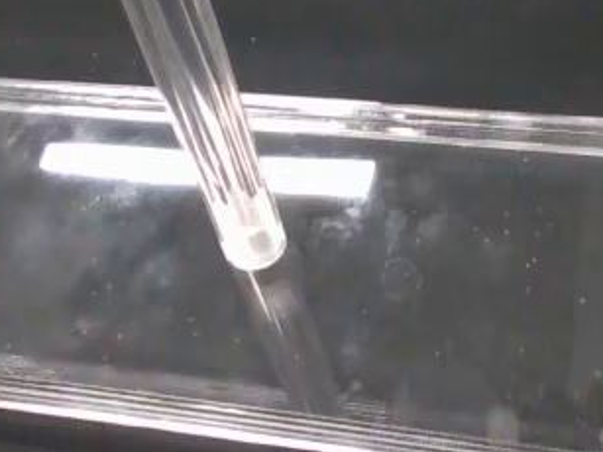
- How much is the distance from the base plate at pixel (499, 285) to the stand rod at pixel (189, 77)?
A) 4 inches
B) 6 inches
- A
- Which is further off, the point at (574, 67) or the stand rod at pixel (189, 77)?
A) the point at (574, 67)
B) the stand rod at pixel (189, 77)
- A
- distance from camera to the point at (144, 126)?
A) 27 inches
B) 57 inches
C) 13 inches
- C
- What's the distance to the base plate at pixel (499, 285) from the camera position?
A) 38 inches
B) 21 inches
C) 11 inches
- C
